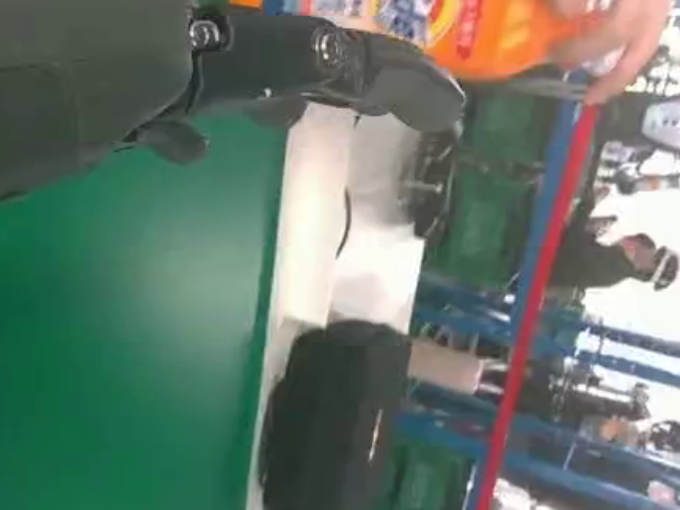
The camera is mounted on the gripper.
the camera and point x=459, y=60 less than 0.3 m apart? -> No
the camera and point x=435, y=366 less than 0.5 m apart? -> No
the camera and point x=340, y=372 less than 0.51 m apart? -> No
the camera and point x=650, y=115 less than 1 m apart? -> No
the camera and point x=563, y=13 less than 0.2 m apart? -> No
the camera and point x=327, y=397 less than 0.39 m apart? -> No
